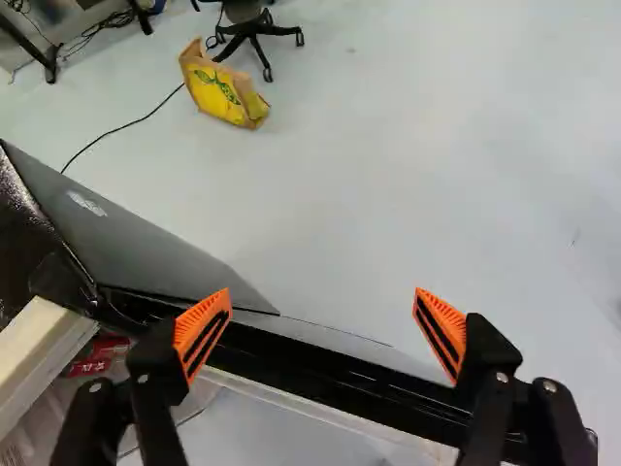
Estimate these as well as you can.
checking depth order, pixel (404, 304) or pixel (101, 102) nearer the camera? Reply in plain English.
Of pixel (404, 304) and pixel (101, 102), the one in front from the camera's view is pixel (404, 304).
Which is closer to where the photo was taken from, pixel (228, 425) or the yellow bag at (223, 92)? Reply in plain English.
Of pixel (228, 425) and the yellow bag at (223, 92), the camera is closer to pixel (228, 425).
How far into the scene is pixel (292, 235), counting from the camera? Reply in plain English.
The distance between the camera and pixel (292, 235) comes out to 111.4 centimeters.
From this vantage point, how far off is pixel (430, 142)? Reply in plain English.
Along the camera's viewing axis, pixel (430, 142) is 121.7 centimeters out.
